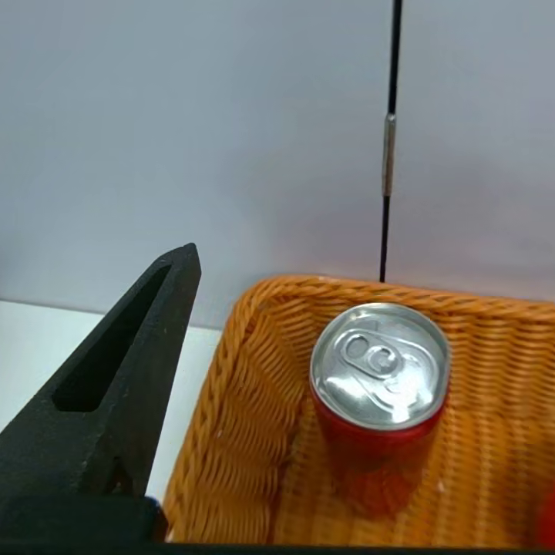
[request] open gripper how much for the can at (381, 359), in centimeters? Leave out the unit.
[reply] 5.8
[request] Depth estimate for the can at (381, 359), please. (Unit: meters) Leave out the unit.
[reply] 0.231
